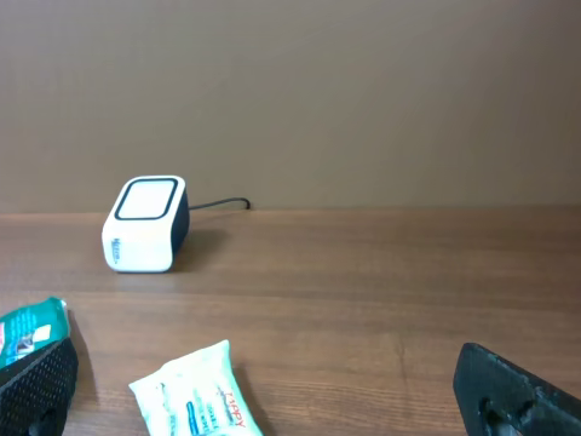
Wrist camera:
How far from the point at [74, 282] is the white wipes pack at [200, 394]?
[1] 0.458 m
[2] 0.724 m
[3] 0.289 m
[4] 1.145 m
[3]
How far from the point at [569, 30] is the point at [361, 314]?
[1] 0.966 m
[2] 0.654 m
[3] 0.443 m
[4] 1.426 m
[3]
How far from the point at [13, 156] is the point at [370, 304]?
[1] 0.623 m
[2] 0.361 m
[1]
How far from the point at [562, 147] is the point at [356, 164]?
[1] 0.285 m
[2] 0.135 m
[1]
I'm checking: the white wipes pack at [200, 394] further than 0.39 m from the camera?
[1] Yes
[2] No
[2]
Give the depth of the point at [13, 156] relative to the camera.
[1] 0.204 m
[2] 0.631 m
[3] 0.433 m
[4] 0.297 m
[2]
